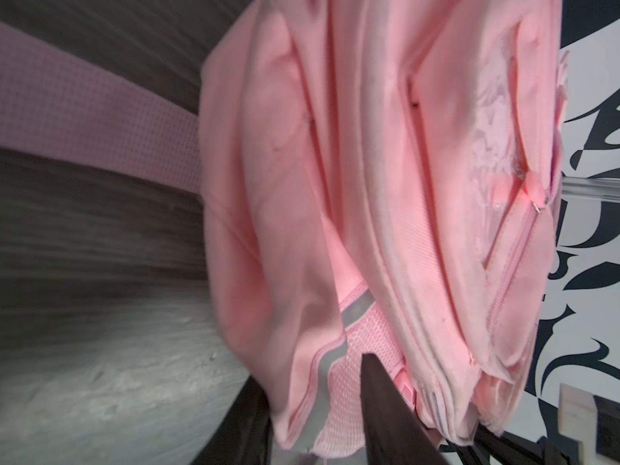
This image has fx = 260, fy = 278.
[request] Tell me how far into the scene pixel [7, 278] sits, measured from the camera. Answer in a sentence.
[reply] From the viewpoint of this photo, pixel [7, 278] is 7.0 cm away.
[request] Can you see whether pixel [16, 241] or pixel [539, 391] is farther from the camera? Answer in a sentence.
[reply] Between pixel [16, 241] and pixel [539, 391], the object deeper in the scene is pixel [539, 391].
[request] Judging from the image, how far is pixel [16, 241] from pixel [81, 270]? Tell me briefly.
[reply] distance from pixel [16, 241] to pixel [81, 270] is roughly 1.6 cm
[request] Estimate the distance that separates pixel [249, 386] and pixel [7, 278]. Answer in a sentence.
[reply] The actual distance between pixel [249, 386] and pixel [7, 278] is close to 6.9 cm.
